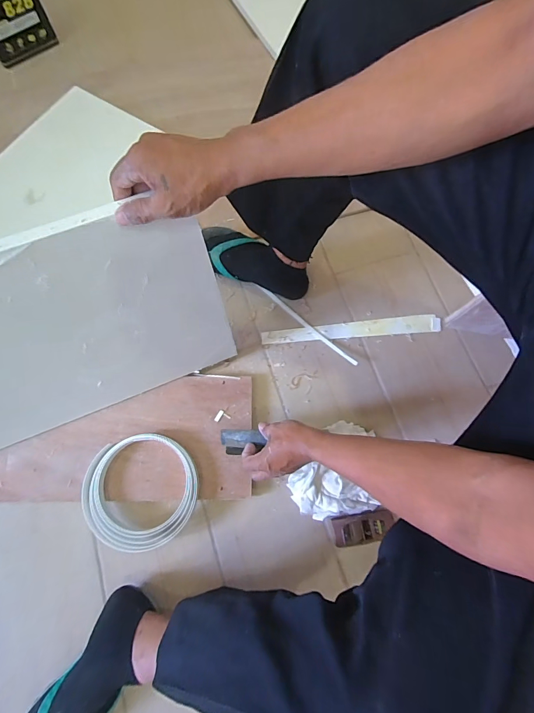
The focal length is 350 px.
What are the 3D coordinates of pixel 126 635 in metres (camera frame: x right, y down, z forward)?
(-0.207, 0.410, 0.511)

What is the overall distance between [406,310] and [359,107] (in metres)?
0.536

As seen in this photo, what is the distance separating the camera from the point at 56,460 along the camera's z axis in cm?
63.6

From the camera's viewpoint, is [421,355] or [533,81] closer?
[533,81]

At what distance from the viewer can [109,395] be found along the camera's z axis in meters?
0.676

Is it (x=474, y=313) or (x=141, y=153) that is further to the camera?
(x=474, y=313)

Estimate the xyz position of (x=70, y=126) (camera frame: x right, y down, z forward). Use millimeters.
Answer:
(-477, -560, 846)

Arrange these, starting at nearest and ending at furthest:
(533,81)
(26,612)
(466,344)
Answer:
(533,81)
(26,612)
(466,344)

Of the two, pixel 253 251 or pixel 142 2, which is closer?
pixel 253 251

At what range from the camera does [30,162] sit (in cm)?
79.2

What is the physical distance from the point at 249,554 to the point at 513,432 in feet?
1.586

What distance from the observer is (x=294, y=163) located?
316 mm

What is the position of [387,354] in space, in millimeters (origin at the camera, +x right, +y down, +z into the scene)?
(250, -4, 722)

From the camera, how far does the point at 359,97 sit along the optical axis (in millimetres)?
273

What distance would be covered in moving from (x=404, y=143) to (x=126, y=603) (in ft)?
2.310

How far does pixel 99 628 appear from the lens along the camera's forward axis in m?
0.529

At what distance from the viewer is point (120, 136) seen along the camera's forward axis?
0.854 metres

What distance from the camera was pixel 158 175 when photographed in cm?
32.6

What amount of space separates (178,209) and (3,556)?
26.47 inches

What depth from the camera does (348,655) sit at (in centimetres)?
30.1

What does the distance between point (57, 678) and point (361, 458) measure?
0.561 metres

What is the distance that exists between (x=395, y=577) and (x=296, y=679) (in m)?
0.132

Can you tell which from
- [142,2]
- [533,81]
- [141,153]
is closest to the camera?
[533,81]
